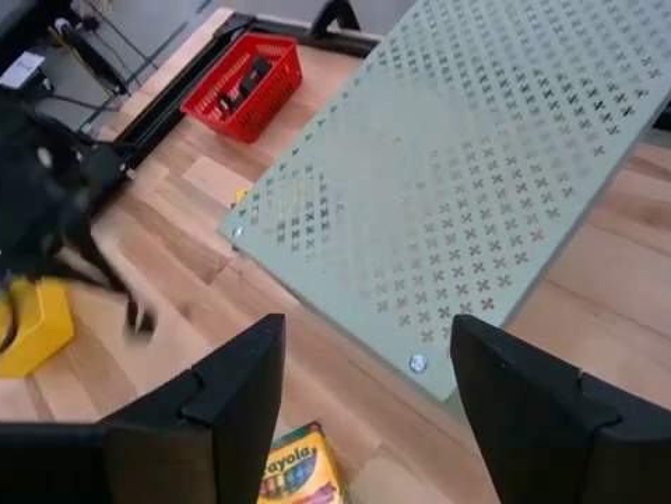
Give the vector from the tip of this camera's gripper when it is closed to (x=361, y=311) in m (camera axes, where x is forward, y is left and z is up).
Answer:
(0.159, -0.007, -0.016)

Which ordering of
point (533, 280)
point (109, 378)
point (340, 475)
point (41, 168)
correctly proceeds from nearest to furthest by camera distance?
point (533, 280) < point (41, 168) < point (340, 475) < point (109, 378)

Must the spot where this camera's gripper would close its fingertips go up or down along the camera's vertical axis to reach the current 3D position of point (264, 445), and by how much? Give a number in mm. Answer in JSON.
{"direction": "down", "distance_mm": 18}

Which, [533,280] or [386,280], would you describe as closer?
[533,280]

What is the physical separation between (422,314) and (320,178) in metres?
0.14

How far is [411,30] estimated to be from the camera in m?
0.38

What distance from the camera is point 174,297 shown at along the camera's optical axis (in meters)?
0.53

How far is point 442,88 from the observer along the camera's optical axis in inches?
13.19

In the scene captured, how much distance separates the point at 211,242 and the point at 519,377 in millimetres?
507

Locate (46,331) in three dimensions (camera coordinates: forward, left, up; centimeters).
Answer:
(52.5, 34.0, -9.3)

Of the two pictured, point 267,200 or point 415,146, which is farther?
point 267,200

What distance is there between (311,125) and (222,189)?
0.26m

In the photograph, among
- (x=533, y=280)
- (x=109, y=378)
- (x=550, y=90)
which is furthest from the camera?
(x=109, y=378)

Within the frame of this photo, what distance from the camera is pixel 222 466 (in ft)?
0.20

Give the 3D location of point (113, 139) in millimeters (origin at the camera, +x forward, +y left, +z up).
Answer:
(744, 367, 186)

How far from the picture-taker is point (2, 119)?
1.021 feet

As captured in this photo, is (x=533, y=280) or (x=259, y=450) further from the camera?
(x=533, y=280)

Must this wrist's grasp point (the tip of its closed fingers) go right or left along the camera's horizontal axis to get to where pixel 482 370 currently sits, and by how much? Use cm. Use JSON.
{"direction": "right", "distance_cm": 2.0}

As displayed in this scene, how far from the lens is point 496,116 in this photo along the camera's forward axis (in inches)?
11.91

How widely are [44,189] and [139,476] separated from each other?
0.35m

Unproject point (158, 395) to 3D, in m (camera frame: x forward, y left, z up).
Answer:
(0.064, 0.025, -0.021)

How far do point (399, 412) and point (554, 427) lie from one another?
1.039 feet

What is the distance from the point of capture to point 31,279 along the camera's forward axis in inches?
13.93

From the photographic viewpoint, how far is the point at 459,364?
10.1 centimetres

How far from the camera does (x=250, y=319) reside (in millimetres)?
468

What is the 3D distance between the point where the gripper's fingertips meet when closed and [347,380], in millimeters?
301

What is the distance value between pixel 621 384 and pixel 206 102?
0.59 metres
